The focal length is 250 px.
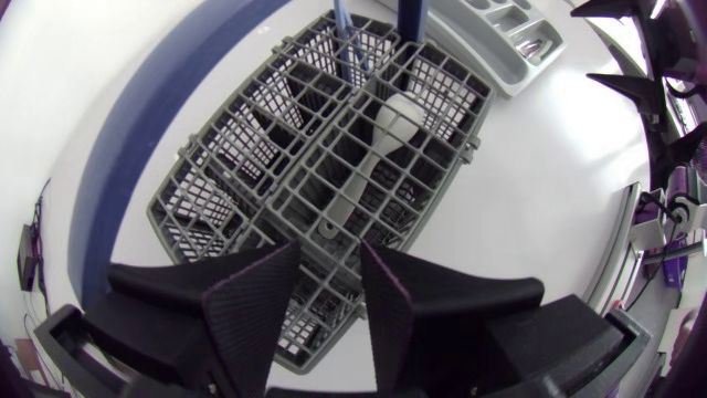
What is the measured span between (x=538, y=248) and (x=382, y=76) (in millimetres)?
256

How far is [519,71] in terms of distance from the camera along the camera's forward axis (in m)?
0.27

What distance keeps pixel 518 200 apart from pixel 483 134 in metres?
0.09

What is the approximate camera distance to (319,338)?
4.36 inches

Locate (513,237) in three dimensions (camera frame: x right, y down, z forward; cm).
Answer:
(18.7, 6.2, 22.5)

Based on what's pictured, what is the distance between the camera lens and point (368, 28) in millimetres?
162

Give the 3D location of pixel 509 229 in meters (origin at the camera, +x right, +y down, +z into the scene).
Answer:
(0.183, 0.054, 0.228)

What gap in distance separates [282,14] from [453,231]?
41.3cm

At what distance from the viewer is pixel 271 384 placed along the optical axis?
0.643 feet

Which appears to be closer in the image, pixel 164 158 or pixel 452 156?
pixel 452 156

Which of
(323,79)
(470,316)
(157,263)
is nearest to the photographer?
(470,316)

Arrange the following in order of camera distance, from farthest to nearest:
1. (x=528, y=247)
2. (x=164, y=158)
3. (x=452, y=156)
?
(x=164, y=158) → (x=528, y=247) → (x=452, y=156)

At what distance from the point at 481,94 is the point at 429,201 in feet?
0.28

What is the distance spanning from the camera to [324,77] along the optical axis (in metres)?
0.16

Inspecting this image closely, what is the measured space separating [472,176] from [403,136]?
14.7cm

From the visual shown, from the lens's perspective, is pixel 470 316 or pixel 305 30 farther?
pixel 305 30

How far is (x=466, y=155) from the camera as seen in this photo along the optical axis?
0.13 m

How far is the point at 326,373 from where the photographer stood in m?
0.20

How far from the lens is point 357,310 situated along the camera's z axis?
0.11m

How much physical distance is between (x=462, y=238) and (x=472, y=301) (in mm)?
221

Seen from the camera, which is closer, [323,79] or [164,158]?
[323,79]

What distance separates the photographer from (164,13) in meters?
0.37

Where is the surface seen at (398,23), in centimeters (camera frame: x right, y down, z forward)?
(3.8, -10.7, 14.4)
